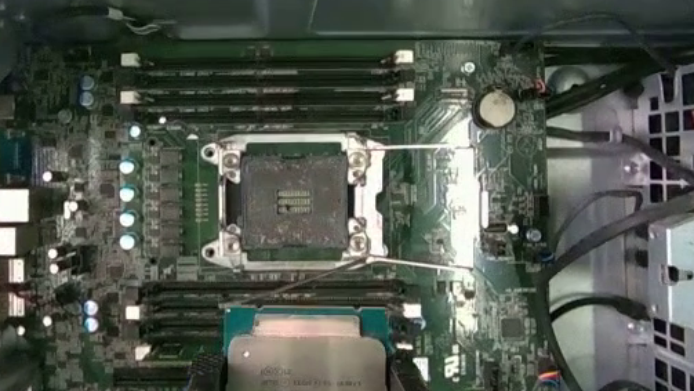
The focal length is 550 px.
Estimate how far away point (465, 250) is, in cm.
30.5
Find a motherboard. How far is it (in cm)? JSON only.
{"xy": [211, 174], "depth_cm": 30.6}
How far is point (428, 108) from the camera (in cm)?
30.8
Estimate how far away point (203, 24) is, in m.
0.28
